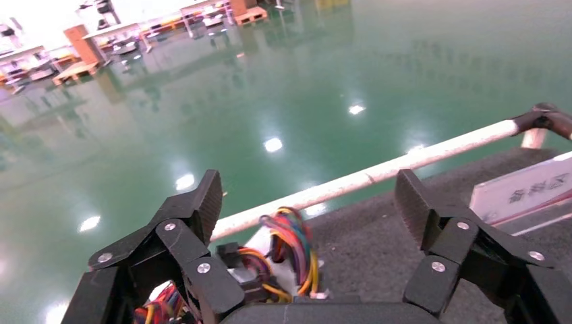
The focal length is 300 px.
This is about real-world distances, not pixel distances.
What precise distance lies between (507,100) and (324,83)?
166.1 centimetres

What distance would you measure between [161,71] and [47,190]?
2.940 m

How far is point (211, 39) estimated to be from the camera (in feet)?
19.787

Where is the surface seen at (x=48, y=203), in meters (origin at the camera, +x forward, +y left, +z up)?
(2.393, 1.967, -0.314)

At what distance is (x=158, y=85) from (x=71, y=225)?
109.97 inches

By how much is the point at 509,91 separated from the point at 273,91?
2.174 m

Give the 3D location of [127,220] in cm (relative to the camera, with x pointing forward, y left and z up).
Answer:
(201.3, 110.4, -37.9)

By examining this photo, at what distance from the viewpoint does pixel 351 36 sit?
4364 millimetres

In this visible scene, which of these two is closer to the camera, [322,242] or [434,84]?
[322,242]

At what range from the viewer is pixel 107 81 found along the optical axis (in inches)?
202.93

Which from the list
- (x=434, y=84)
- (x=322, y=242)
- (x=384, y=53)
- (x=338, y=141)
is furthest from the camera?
(x=384, y=53)

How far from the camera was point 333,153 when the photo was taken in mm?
2143

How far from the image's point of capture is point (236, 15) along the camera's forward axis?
6.946 metres

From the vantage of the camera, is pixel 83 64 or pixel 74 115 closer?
pixel 74 115

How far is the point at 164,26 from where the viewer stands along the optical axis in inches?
266.32

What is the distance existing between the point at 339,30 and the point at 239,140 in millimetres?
3188

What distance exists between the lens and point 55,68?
252.79 inches

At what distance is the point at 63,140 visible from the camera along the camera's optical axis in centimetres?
339.6

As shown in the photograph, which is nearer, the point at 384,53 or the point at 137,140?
the point at 137,140

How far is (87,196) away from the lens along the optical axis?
2358 mm

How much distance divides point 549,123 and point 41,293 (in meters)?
2.321

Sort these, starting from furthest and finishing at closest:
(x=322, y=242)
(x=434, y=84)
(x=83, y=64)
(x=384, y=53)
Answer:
(x=83, y=64) → (x=384, y=53) → (x=434, y=84) → (x=322, y=242)

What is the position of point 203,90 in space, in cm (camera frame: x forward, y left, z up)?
(378.5, 109.4, 96.0)
